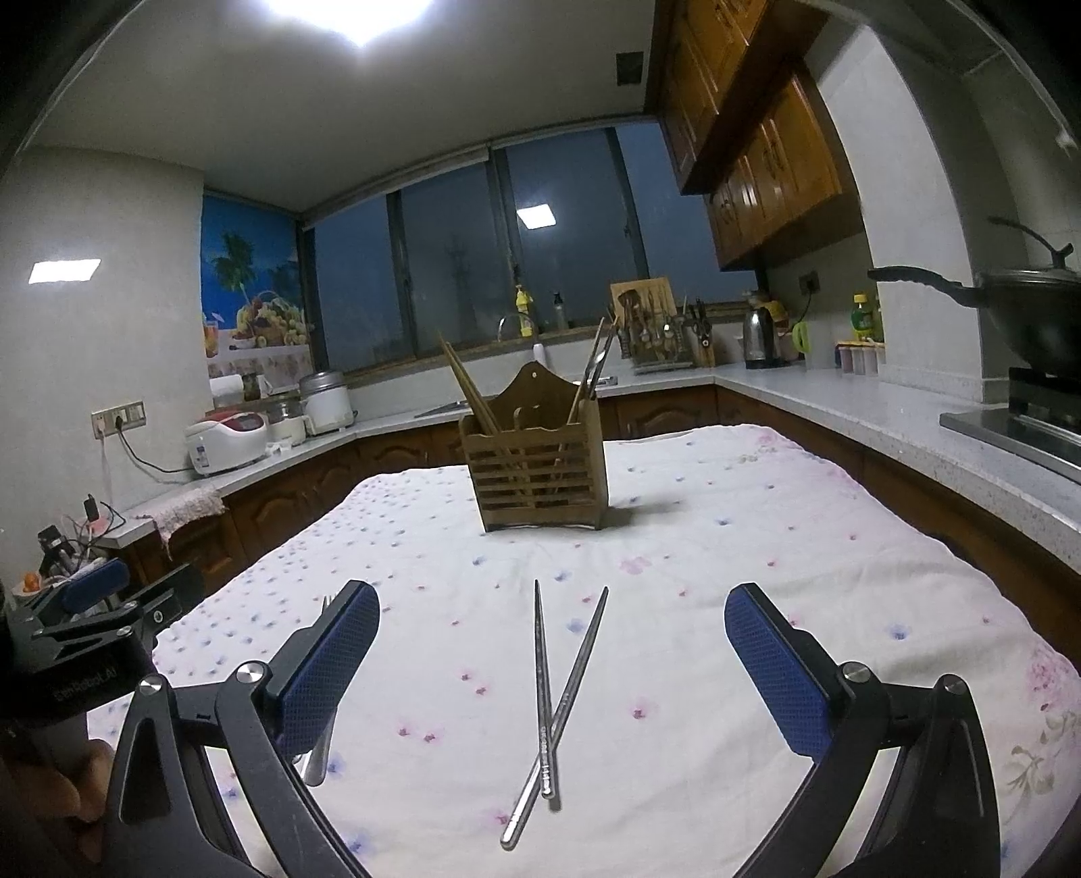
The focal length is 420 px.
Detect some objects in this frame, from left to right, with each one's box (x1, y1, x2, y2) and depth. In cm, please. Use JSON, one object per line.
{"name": "white rice cooker", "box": [185, 412, 268, 475], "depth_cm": 114.5}
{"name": "white rice cooker", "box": [299, 371, 356, 436], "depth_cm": 177.8}
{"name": "wooden chopsticks", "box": [439, 334, 528, 496], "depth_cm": 50.2}
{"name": "brown utensil holder", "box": [459, 363, 608, 532], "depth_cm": 45.3}
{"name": "metal chopstick", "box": [501, 586, 609, 851], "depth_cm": 15.2}
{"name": "metal chopstick", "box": [534, 580, 557, 800], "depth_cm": 15.2}
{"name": "electric kettle", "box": [743, 307, 786, 369], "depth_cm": 133.7}
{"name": "wall power socket", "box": [798, 270, 821, 296], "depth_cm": 140.2}
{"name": "green bottle", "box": [851, 293, 874, 341], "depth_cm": 97.0}

